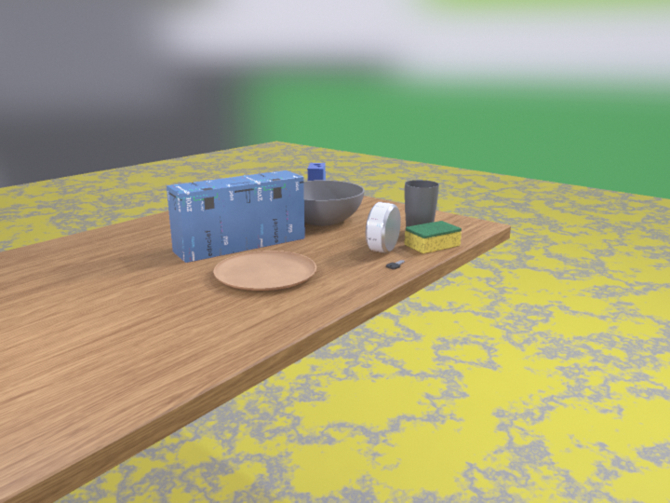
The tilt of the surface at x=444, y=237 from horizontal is 89 deg.
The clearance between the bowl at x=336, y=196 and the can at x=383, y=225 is 0.096 metres.
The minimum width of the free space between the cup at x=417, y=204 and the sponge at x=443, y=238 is 0.013 metres.
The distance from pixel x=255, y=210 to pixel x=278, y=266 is 0.127 metres.
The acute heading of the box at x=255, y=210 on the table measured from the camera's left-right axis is 34 deg.
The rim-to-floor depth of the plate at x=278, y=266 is 0.009 metres.
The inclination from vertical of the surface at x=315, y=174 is 0 deg.
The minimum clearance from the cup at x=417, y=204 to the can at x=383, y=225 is 0.053 metres.
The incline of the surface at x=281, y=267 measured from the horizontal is 0 deg.
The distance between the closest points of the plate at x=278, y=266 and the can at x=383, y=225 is 0.105 metres.
